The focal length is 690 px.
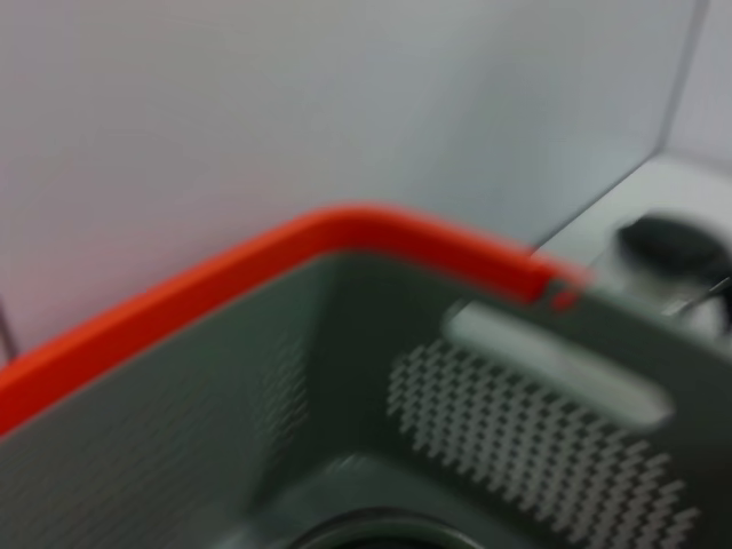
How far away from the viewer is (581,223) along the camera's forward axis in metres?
0.711

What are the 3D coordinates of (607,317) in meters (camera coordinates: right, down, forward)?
(0.110, 0.017, 0.311)

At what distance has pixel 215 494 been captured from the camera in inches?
15.02

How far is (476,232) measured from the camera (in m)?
0.564

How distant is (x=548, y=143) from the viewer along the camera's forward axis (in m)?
0.602

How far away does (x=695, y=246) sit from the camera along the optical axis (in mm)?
468

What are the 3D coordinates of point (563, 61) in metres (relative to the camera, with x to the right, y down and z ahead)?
(0.163, -0.174, 0.560)

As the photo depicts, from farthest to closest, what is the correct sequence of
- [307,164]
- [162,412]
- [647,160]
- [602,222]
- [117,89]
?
[647,160]
[602,222]
[307,164]
[162,412]
[117,89]

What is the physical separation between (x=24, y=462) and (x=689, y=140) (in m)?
0.796

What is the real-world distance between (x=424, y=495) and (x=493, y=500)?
1.71 inches

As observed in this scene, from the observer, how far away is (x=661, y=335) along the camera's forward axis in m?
0.296

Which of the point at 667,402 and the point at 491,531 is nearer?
the point at 667,402

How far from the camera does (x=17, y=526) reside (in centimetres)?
28.2

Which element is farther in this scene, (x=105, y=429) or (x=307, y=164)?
(x=307, y=164)

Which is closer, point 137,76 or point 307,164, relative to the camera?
point 137,76

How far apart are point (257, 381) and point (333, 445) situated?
0.100 metres

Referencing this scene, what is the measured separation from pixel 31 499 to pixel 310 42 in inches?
9.39

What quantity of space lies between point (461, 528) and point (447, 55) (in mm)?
289

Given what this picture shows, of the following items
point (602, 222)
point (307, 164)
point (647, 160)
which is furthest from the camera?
point (647, 160)

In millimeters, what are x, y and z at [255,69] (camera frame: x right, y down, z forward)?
(-47, -97, 323)

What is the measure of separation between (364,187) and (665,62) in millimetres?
482

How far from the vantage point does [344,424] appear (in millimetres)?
434

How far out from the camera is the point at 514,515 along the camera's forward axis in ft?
1.341
